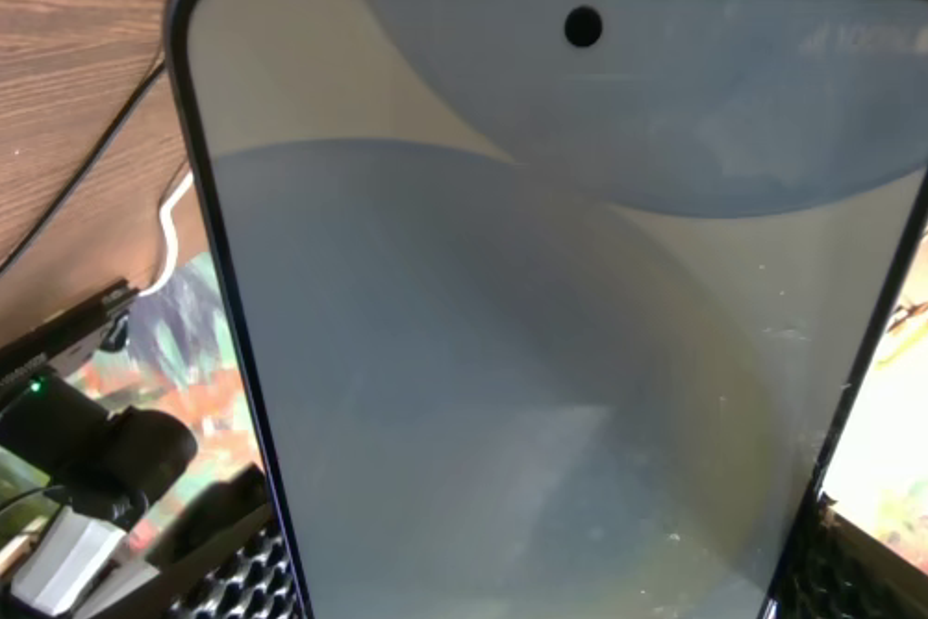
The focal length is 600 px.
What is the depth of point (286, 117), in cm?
6.0
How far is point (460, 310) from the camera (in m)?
0.07
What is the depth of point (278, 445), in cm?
8.0
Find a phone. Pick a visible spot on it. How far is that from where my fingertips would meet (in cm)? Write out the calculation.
Where the fingertips would meet: pixel (510, 532), depth: about 9.5 cm
Phone: pixel (571, 191), depth: about 6.4 cm
Ahead = object depth - fingertip depth = 6.4 - 9.5 = -3.1 cm
Right of the fingertips: about 0.7 cm
Down from the fingertips: about -4.7 cm
Straight-line distance = sqrt(ahead^2 + right^2 + down^2) = sqrt((-3.1)^2 + 0.7^2 + (-4.7)^2) = 5.7 cm
